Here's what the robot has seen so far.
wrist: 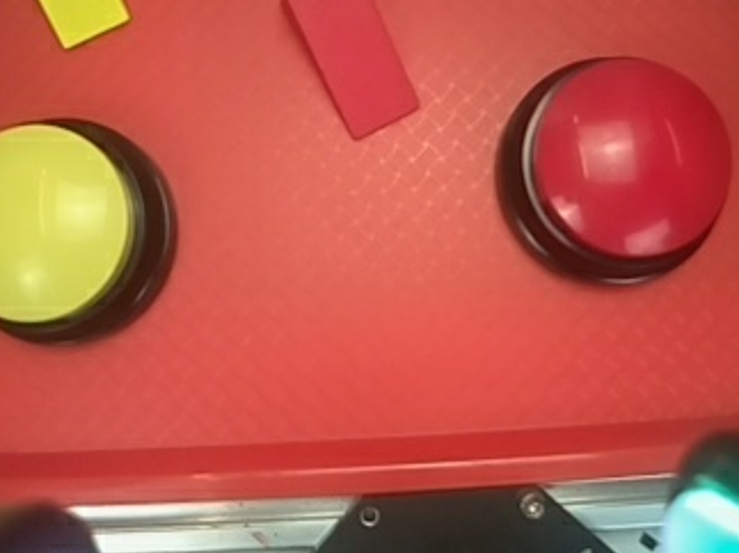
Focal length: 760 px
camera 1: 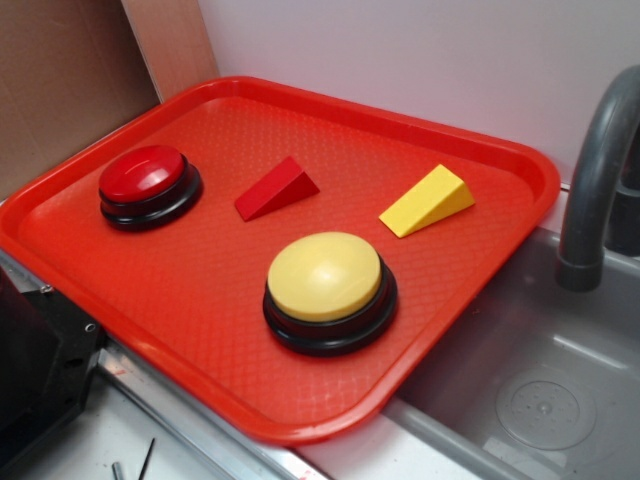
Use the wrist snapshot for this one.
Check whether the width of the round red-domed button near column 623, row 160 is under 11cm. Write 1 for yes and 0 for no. 1
